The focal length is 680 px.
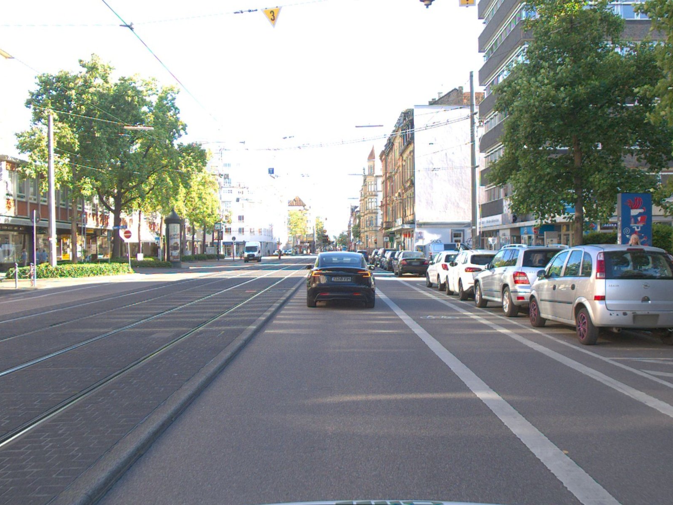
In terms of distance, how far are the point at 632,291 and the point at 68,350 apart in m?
8.79

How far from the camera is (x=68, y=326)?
14.2 metres

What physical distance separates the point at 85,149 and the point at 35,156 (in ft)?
16.5

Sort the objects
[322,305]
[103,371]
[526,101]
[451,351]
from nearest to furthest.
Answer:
[103,371], [451,351], [322,305], [526,101]

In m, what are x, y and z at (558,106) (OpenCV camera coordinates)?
(8.24, -5.15, 24.98)

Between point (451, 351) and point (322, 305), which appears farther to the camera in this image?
point (322, 305)

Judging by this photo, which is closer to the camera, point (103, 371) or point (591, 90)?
point (103, 371)

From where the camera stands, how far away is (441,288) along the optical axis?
25965 millimetres

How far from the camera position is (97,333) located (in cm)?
1278

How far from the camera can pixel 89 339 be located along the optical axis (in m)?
12.0

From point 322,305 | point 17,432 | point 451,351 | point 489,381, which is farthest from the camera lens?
point 322,305

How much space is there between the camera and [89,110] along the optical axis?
51.7 meters

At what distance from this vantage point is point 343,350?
1068 centimetres

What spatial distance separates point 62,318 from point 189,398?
32.5 ft

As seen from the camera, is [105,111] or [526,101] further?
[105,111]

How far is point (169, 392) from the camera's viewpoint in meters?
7.35

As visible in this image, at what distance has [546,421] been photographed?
6.29 metres

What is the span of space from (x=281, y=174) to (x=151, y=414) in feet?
110

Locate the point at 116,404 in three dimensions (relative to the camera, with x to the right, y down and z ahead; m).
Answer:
(-2.20, 1.45, 6.87)

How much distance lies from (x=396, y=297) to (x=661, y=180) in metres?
11.3

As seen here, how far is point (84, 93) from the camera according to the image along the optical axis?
50515 millimetres

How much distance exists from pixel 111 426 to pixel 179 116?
190ft

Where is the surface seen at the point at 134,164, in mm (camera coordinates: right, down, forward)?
(-17042, -7048, 57692)
